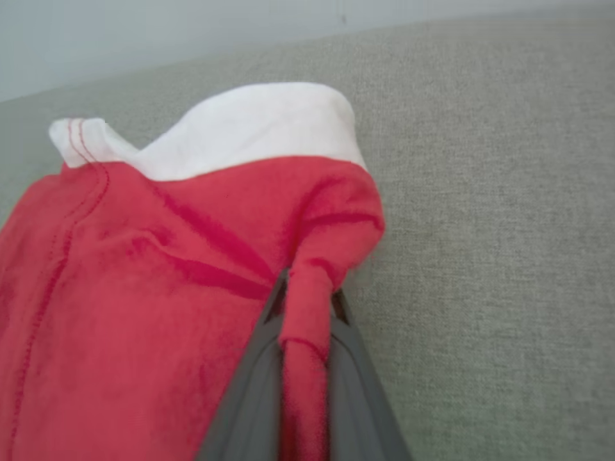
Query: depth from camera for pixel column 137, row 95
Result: roughly 245 millimeters
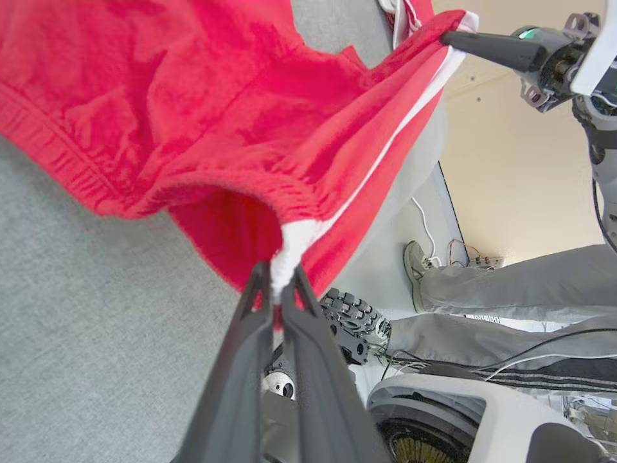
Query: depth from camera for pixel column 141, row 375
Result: roughly 164 millimeters
